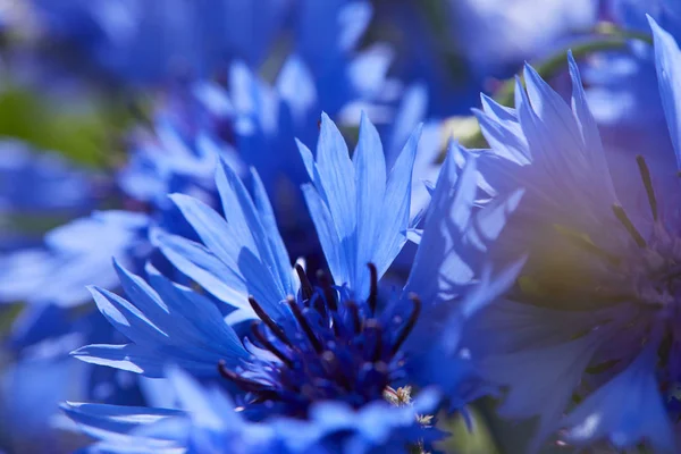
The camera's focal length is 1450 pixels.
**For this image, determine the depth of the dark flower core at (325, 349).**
The z-distance from the camera to the dark flower core at (325, 349) is 5.2 in.

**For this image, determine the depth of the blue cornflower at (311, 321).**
The z-distance from the camera to the blue cornflower at (311, 321) is 5.3 in.

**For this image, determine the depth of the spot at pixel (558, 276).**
The z-distance from the camera to the spot at pixel (558, 276) is 5.1 in.

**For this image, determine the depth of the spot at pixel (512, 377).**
The z-distance from the camera to the spot at pixel (512, 377) is 4.7 in.

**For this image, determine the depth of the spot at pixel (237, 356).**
The z-distance from the camera to the spot at pixel (237, 356) is 5.3 in.

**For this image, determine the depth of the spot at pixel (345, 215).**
The z-distance from the camera to the spot at pixel (345, 215) is 5.2 in.

